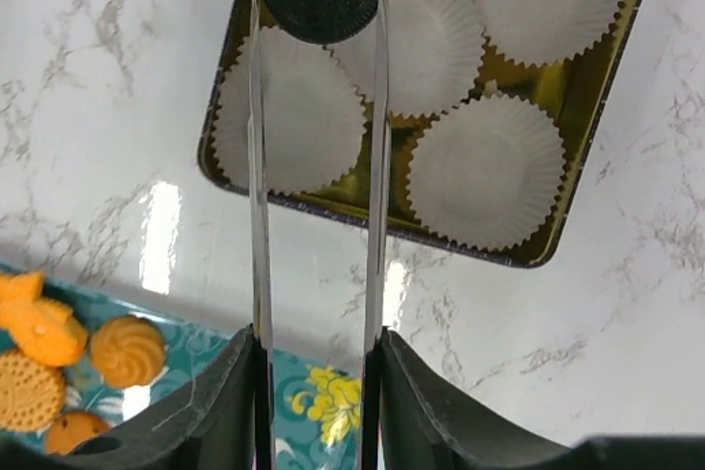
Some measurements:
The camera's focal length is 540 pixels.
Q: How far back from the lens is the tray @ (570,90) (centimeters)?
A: 25.1
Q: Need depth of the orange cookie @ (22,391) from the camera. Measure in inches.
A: 11.7
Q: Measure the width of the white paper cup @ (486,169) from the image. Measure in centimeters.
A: 7.2
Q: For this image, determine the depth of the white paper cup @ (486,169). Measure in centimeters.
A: 25.7
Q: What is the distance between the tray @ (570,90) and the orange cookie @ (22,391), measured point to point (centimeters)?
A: 32.8
